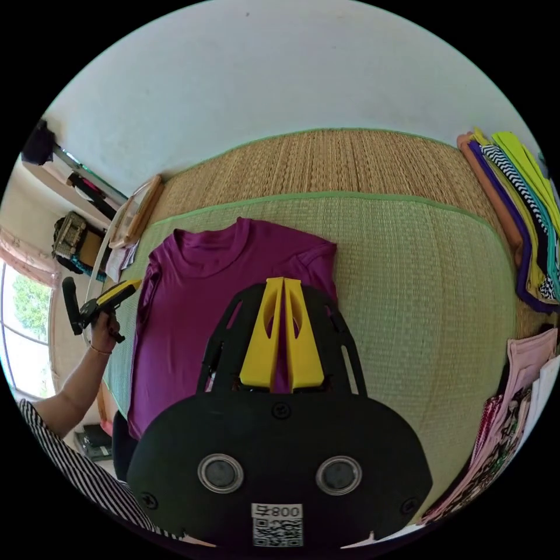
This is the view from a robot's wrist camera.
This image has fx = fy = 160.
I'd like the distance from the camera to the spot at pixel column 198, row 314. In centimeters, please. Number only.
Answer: 26.1
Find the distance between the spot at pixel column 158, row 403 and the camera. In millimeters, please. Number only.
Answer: 241
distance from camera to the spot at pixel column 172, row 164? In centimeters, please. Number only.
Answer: 43.7
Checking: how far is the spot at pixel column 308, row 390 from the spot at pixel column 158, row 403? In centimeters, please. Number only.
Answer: 40.5
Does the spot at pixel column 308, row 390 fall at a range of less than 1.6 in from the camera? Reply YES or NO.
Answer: NO.
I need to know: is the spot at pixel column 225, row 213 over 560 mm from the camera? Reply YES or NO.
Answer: NO.
